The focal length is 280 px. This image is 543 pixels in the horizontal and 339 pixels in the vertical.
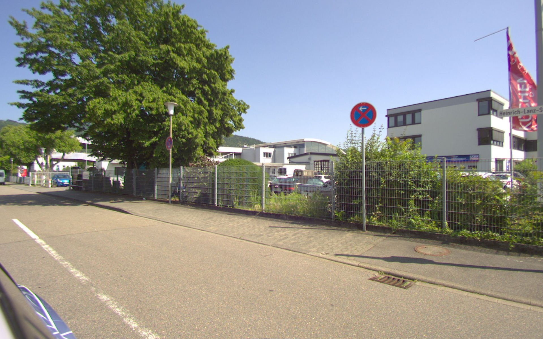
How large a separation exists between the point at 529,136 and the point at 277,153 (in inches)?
1952

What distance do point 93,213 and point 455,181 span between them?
12.3 meters

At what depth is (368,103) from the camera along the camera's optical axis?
659 centimetres

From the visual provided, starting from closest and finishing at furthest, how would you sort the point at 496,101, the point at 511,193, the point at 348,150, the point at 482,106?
the point at 511,193 < the point at 348,150 < the point at 496,101 < the point at 482,106

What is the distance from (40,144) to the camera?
141ft

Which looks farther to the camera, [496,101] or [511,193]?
[496,101]

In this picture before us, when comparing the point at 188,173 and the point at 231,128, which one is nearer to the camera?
the point at 188,173

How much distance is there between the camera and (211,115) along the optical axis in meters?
17.2

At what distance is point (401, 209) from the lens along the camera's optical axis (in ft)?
22.7

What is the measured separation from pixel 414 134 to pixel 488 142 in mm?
9627

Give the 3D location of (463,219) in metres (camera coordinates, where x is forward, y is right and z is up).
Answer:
(6.11, 4.26, -1.06)

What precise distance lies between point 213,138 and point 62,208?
8.75 metres

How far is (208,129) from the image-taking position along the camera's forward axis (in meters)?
16.2

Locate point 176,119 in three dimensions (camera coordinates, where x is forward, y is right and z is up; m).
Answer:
(13.78, -4.43, 2.34)

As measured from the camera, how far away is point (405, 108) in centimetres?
4060

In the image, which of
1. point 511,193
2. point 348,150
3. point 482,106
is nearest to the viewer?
point 511,193

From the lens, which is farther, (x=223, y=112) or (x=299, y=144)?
(x=299, y=144)

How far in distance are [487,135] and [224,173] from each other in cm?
3530

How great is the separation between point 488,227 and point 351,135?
350cm

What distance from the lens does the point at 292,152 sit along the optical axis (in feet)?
248

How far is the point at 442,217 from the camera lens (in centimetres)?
622

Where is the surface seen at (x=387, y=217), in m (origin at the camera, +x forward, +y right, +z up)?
(6.80, 2.89, -1.14)

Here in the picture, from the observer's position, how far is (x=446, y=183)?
6.34 metres
